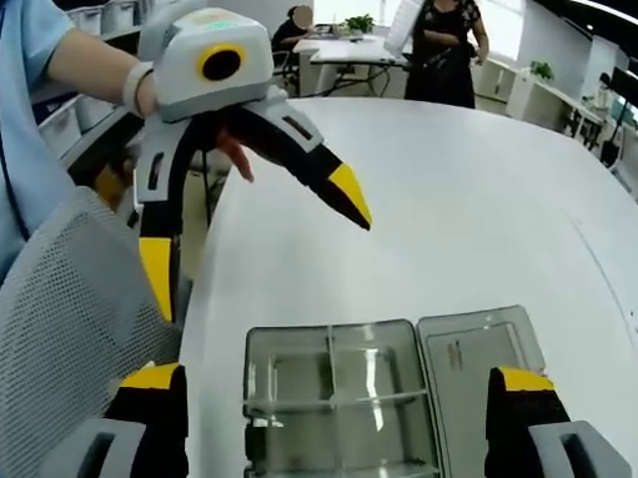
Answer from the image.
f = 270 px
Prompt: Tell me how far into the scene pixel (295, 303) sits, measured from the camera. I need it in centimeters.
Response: 23.3 centimeters.

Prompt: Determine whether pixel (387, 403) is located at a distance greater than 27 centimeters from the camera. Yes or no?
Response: No.

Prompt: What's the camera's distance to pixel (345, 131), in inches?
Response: 18.4 inches.

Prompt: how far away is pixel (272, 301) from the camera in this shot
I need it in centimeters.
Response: 23.6 centimeters.

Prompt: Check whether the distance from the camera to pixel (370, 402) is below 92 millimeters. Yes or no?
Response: No.

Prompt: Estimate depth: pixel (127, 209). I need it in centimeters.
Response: 139.2 centimeters.

